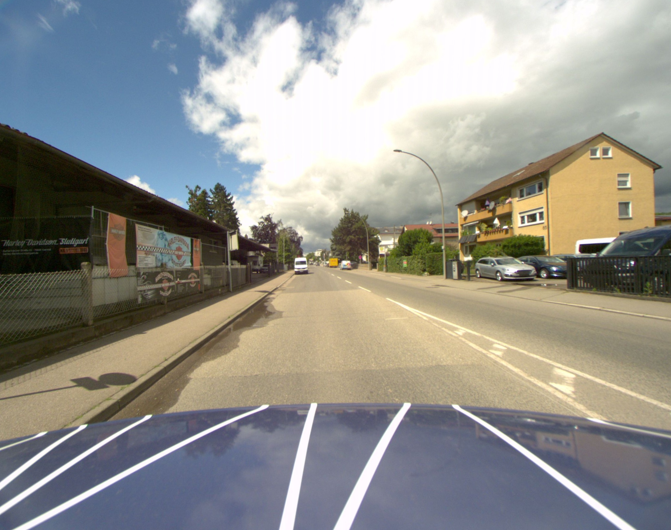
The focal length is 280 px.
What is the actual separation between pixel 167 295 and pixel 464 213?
128ft

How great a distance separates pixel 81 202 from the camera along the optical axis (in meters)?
10.9

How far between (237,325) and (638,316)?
10.7 meters

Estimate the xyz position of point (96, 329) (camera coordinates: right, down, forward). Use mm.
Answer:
(-5095, 1377, 5464)

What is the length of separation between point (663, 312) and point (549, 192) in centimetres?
2285

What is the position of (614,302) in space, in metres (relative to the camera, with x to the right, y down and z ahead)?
(9.08, 1.23, 9.83)

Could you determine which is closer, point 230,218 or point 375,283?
point 375,283

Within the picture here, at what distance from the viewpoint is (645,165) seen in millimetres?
27733

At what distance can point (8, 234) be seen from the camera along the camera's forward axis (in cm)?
614

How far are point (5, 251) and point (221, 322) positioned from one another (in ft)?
17.8

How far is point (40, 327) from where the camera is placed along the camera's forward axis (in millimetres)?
6035

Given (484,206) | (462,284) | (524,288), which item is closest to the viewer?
(524,288)

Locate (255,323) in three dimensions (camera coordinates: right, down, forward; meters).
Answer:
(-2.39, 1.72, 7.90)

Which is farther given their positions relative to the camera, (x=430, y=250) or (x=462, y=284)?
(x=430, y=250)

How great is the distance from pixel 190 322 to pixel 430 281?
17.3m

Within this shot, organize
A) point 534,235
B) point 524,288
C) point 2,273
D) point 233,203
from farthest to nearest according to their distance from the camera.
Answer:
point 233,203 → point 534,235 → point 524,288 → point 2,273

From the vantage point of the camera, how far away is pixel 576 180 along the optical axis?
26978 mm

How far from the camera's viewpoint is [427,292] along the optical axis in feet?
47.3

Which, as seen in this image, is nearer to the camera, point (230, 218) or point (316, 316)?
point (316, 316)

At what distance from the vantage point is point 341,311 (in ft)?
30.5

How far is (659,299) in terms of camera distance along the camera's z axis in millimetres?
9156

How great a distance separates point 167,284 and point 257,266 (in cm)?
3587

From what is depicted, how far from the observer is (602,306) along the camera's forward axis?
30.5 ft
